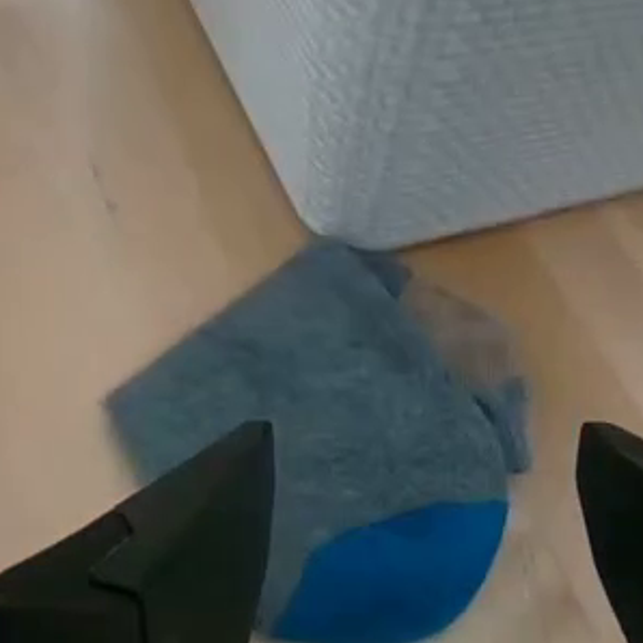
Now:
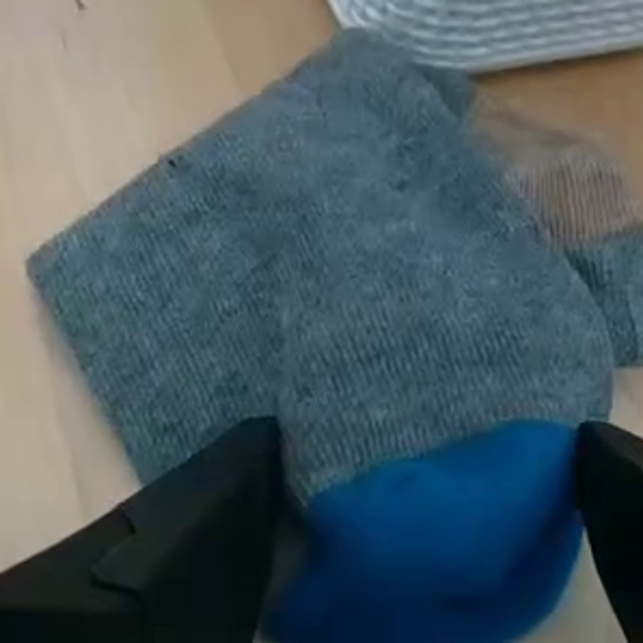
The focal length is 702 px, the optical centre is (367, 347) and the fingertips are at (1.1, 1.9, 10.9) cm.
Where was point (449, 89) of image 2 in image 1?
[388, 277]
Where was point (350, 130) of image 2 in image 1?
[321, 308]
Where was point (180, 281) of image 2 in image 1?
[208, 409]
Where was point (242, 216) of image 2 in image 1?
[249, 367]
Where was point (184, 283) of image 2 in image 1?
[211, 410]
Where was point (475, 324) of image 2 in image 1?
[408, 436]
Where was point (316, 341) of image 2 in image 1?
[301, 448]
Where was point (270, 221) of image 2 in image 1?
[268, 369]
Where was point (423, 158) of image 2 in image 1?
[371, 326]
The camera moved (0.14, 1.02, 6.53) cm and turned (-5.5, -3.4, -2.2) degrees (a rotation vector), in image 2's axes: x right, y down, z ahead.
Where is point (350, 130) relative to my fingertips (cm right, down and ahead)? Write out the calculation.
Same point in image 1: (321, 308)
Lens distortion: small
With the camera's turn undone = (321, 308) rotated by (5.5, 3.4, 2.2) degrees = (365, 239)
Disparity in y = 239 − 130 = 109 px
Pixels from centre = 239 − 347 = -108 px
Depth = (focal length × move down − pixels from centre × move ahead) / disparity = (702 × 1.02 − (-108) × 6.53) / 109 = (716.04 − (-705.24)) / 109 = 1421.28 / 109 = 13.0 cm
Right of the camera = (x − centre x) × depth / focal length = (350 − 367) × 13.0 / 702 = -0.3 cm
Down from the camera = (y − centre y) × depth / focal length = (130 − 347) × 13.0 / 702 = -4.0 cm
From the fingertips = (right, down, depth) − fingertips = (-0.3, -4.0, 13.0) − (1.1, 1.9, 10.9) = (-1.4, -5.9, 2.1) cm
Between the fingers? no
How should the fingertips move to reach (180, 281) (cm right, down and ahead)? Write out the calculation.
Same point in image 1: (208, 409)
Lens distortion: small
With the camera's turn undone = (208, 409) rotated by (5.5, 3.4, 2.2) degrees = (251, 336)
Disparity in x = 251 − 180 = 71 px
Pixels from centre = 251 − 367 = -116 px
Depth = (focal length × move right − pixels from centre × move ahead) / disparity = (702 × 0.14 − (-116) × 6.53) / 71 = (98.28 − (-757.48)) / 71 = 855.76 / 71 = 12.1 cm
Right of the camera = (x − centre x) × depth / focal length = (180 − 367) × 12.1 / 702 = -3.2 cm
Down from the camera = (y − centre y) × depth / focal length = (281 − 347) × 12.1 / 702 = -1.1 cm
From the fingertips = (right, down, depth) − fingertips = (-3.2, -1.1, 12.1) − (1.1, 1.9, 10.9) = (-4.3, -3.0, 1.2) cm
Between the fingers? no
